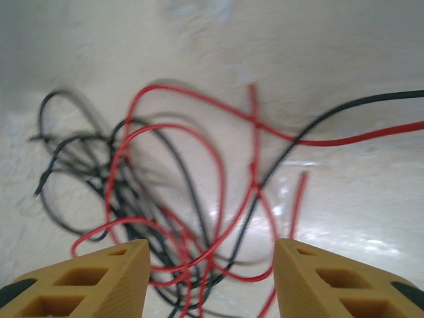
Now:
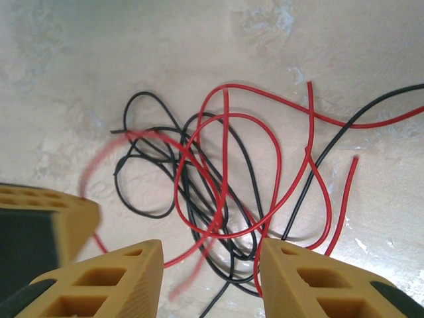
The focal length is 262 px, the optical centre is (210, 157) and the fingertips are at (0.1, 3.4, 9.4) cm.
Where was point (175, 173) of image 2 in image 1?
[105, 190]
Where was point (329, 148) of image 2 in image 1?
[277, 165]
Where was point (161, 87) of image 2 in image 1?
[79, 86]
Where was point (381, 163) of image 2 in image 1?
[335, 182]
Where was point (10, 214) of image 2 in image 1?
out of view
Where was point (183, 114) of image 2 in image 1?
[109, 120]
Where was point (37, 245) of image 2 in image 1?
out of view
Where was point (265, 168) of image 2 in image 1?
[207, 185]
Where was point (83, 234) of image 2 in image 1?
out of view
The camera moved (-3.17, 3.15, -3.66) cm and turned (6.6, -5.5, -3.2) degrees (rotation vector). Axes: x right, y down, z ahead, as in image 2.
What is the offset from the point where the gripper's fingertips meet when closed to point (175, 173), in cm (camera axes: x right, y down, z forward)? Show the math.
In image 1: (105, 190)
Lens distortion: small
With the camera's turn undone = (105, 190) rotated by (-6.6, 5.5, 3.2) degrees = (129, 214)
Parallax in x = 129 − 175 = -46 px
Pixels from centre = 129 − 210 = -81 px
Depth = (focal length × move right − pixels from centre × move ahead) / parallax = (262 × (-3.17) − (-81) × (-3.66)) / (-46) = (-830.54 − 296.46) / (-46) = -1127 / (-46) = 24.5 cm
Right of the camera = (x − centre x) × depth / focal length = (175 − 210) × 24.5 / 262 = -3.3 cm
Down from the camera = (y − centre y) × depth / focal length = (173 − 157) × 24.5 / 262 = 1.5 cm
From the fingertips = (right, down, depth) − fingertips = (-3.3, 1.5, 24.5) − (0.1, 3.4, 9.4) = (-3.4, -1.9, 15.1) cm
Between the fingers? no
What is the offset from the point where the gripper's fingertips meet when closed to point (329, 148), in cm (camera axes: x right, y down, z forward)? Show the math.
In image 1: (277, 165)
Lens distortion: small
With the camera's turn undone = (277, 165) rotated by (-6.6, 5.5, 3.2) degrees = (304, 201)
Parallax in y = 201 − 148 = 53 px
Pixels from centre = 201 − 157 = 44 px
Depth = (focal length × move down − pixels from centre × move ahead) / parallax = (262 × 3.15 − 44 × (-3.66)) / 53 = (825.3 − (-161.04)) / 53 = 986.34 / 53 = 18.6 cm
Right of the camera = (x − centre x) × depth / focal length = (329 − 210) × 18.6 / 262 = 8.4 cm
Down from the camera = (y − centre y) × depth / focal length = (148 − 157) × 18.6 / 262 = -0.6 cm
From the fingertips = (right, down, depth) − fingertips = (8.4, -0.6, 18.6) − (0.1, 3.4, 9.4) = (8.3, -4.0, 9.2) cm
Between the fingers? no
